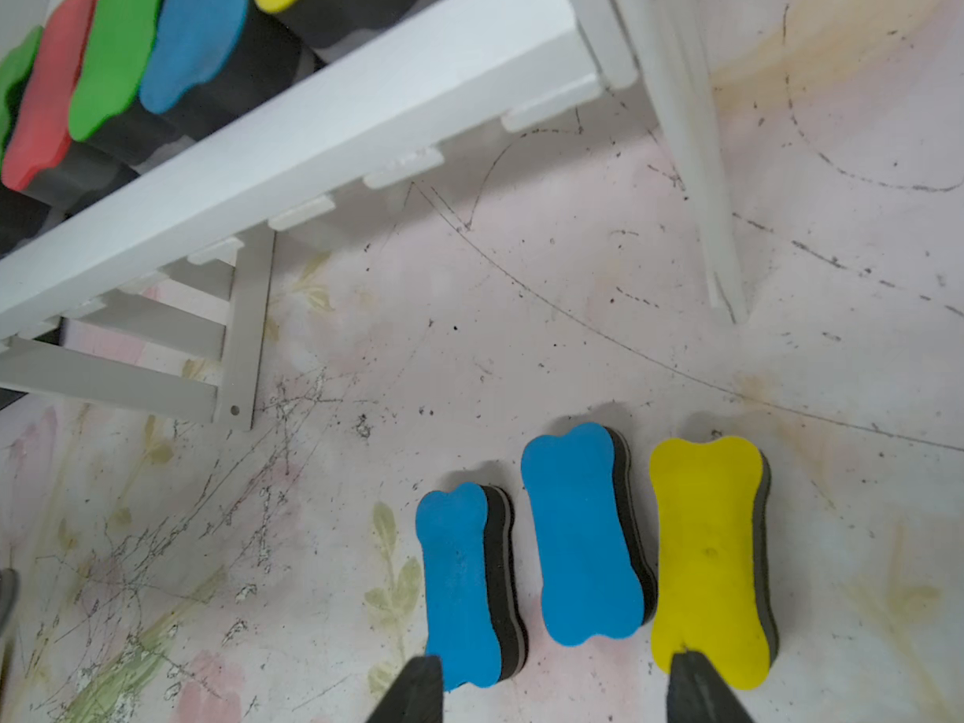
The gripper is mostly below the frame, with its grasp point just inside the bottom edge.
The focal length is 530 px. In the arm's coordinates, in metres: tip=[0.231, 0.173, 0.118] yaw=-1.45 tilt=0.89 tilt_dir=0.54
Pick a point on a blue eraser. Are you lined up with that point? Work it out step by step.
Blue eraser: at (574, 467)
Spot straight below the gripper: (673, 636)
Gap right in the image ≈ -0.034 m
Gap up in the image ≈ 0.052 m
Image right, in the arm's axes = (cos(yaw), sin(yaw)) = (cos(-1.45), sin(-1.45)) = (0.121, -0.993)
Image up, in the arm's axes = (-sin(yaw), cos(yaw)) = (0.993, 0.121)
Move = gap right × image right + gap up × image up = -0.034 × (0.121, -0.993) + 0.052 × (0.993, 0.121) = (0.048, 0.040) m
Goal = tip + move = (0.231, 0.173) + (0.048, 0.040) = (0.279, 0.213) m
Distance to move = √(0.048² + 0.040²) = 0.062 m
Lined up (within 0.02 m)? 0.062 ≥ 0.02, so no
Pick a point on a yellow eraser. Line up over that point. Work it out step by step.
Yellow eraser: at (710, 481)
Spot straight below the gripper: (673, 636)
Gap right in the image ≈ 0.016 m
Gap up in the image ≈ 0.045 m
Image right, in the arm's axes = (cos(yaw), sin(yaw)) = (cos(-1.45), sin(-1.45)) = (0.121, -0.993)
Image up, in the arm's axes = (-sin(yaw), cos(yaw)) = (0.993, 0.121)
Move = gap right × image right + gap up × image up = 0.016 × (0.121, -0.993) + 0.045 × (0.993, 0.121) = (0.047, -0.010) m
Goal = tip + move = (0.231, 0.173) + (0.047, -0.010) = (0.278, 0.163) m
Distance to move = √(0.047² + (-0.010)²) = 0.048 m
Lined up already (within 0.02 m)? 0.048 ≥ 0.02, so no
